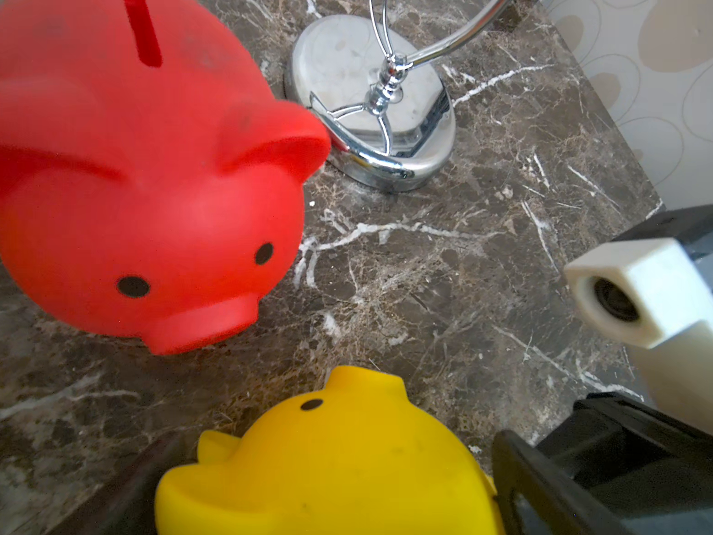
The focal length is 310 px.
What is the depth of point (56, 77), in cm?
6.7
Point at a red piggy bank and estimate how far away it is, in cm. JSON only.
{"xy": [127, 150], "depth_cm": 7.0}
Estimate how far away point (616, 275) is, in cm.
10.7
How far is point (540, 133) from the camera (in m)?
0.351
